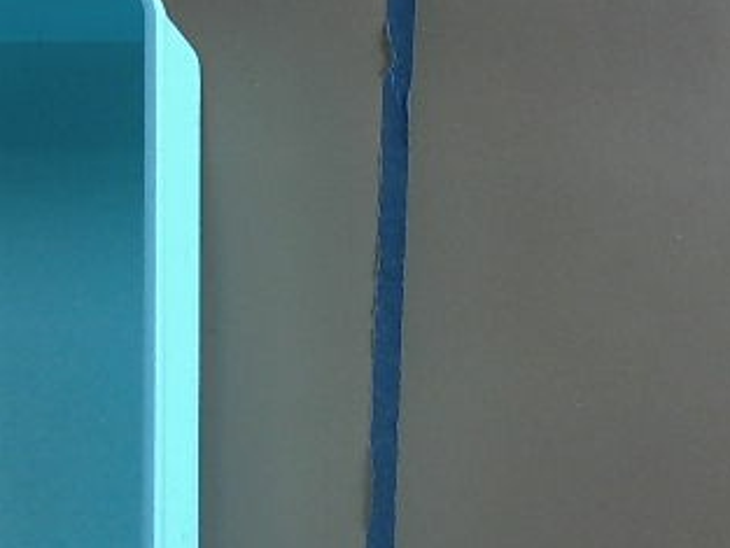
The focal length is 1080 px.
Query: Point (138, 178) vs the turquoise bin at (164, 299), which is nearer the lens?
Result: turquoise bin at (164, 299)
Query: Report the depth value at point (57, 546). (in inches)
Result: 15.6
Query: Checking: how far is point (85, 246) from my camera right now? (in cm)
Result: 38.6
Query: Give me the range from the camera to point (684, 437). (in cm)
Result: 39.1
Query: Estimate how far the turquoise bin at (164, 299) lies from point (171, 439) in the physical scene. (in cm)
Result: 4.6
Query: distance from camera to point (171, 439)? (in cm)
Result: 33.1
